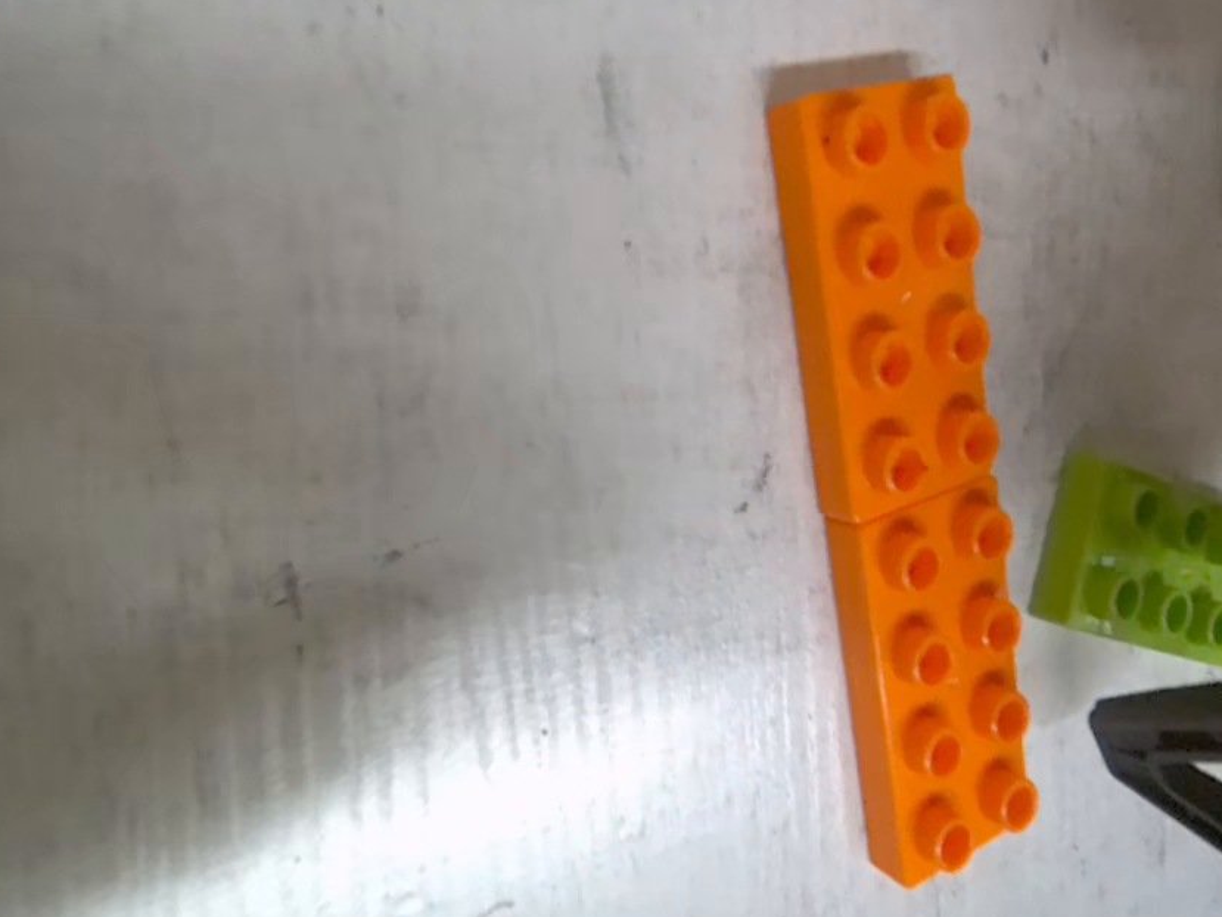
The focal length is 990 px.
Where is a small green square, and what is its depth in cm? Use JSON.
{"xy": [1166, 568], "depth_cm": 19.5}
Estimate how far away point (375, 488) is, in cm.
13.2
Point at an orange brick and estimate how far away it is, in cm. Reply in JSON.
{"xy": [930, 622], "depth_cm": 16.9}
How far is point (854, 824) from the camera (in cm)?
17.8
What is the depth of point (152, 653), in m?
0.122
